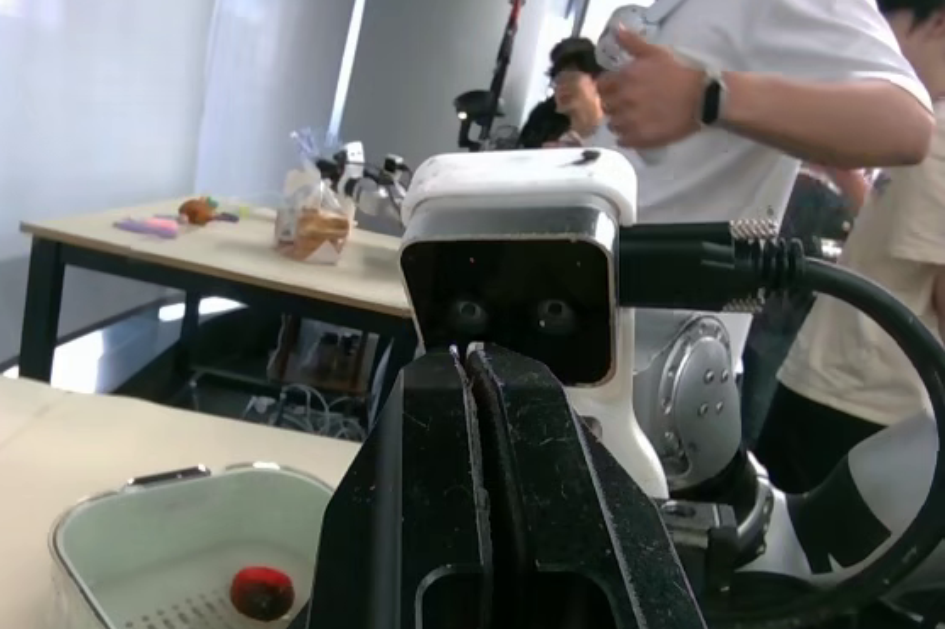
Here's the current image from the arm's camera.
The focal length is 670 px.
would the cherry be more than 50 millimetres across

no

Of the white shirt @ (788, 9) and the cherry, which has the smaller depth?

cherry

